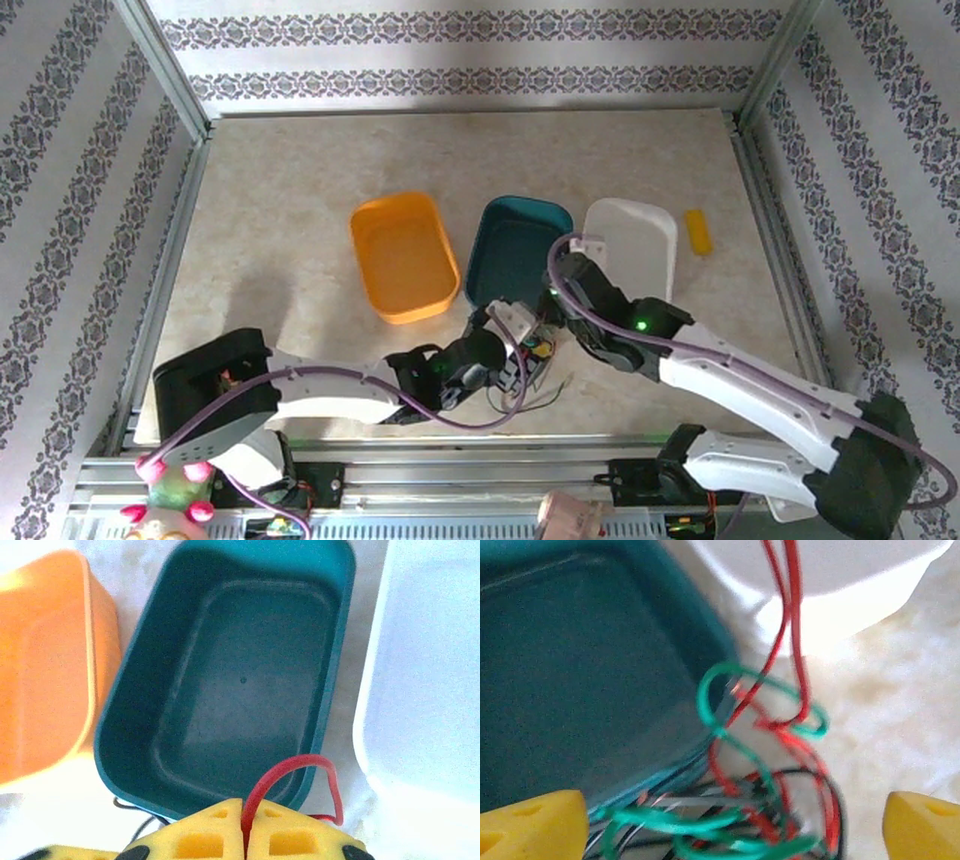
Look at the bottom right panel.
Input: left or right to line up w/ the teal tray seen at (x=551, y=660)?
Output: Left, judging by the image.
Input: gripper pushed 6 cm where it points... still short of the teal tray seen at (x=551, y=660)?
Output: yes
